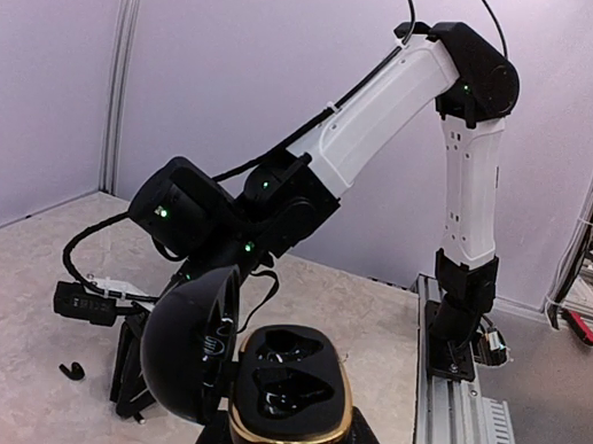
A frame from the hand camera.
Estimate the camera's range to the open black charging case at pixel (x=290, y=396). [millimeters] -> 71 millimeters.
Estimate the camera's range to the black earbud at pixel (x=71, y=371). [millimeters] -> 357 millimeters.
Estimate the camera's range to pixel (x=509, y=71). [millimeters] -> 361 millimeters.
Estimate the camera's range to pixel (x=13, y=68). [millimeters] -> 541 millimeters.
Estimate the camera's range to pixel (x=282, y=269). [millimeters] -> 692 millimeters.
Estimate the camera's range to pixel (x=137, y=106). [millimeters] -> 838 millimeters.
